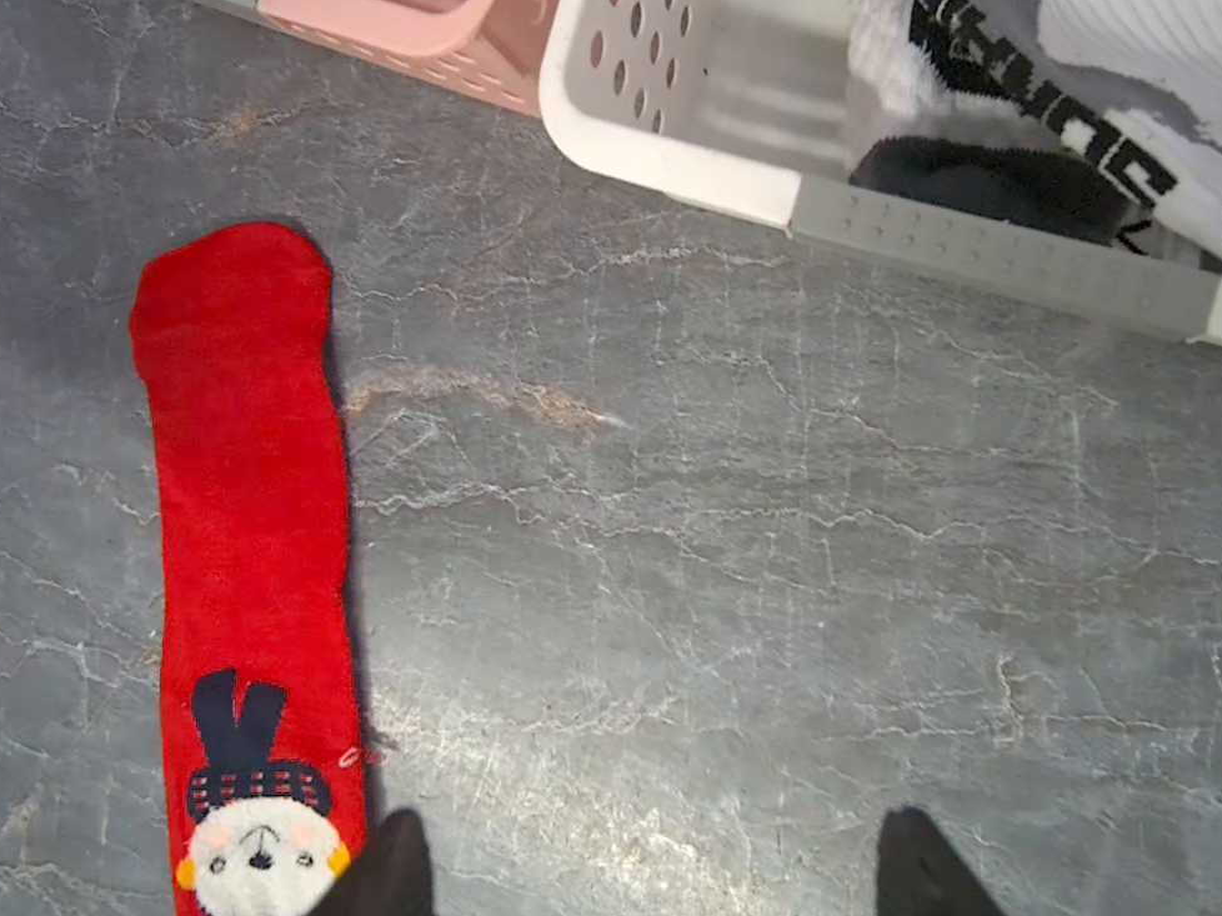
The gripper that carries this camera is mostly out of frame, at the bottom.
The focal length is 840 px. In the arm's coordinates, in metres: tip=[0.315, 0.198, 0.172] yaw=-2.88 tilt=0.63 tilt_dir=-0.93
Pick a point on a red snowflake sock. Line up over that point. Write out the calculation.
Red snowflake sock: pixel (236, 295)
Spot straight below the gripper: (790, 634)
Gap right in the picture ≈ -0.200 m
Gap up in the picture ≈ 0.104 m
Picture right, in the arm's axes = (cos(yaw), sin(yaw)) = (cos(-2.88), sin(-2.88)) = (-0.966, -0.259)
Picture up, in the arm's axes = (-sin(yaw), cos(yaw)) = (0.259, -0.966)
Move = gap right × picture right + gap up × picture up = -0.200 × (-0.966, -0.259) + 0.104 × (0.259, -0.966) = (0.220, -0.049) m
Target = tip + move = (0.315, 0.198) + (0.220, -0.049) = (0.535, 0.149) m
Distance to move = √(0.220² + (-0.049)²) = 0.225 m
Lined up already (within 0.02 m)? 0.225 ≥ 0.02, so no
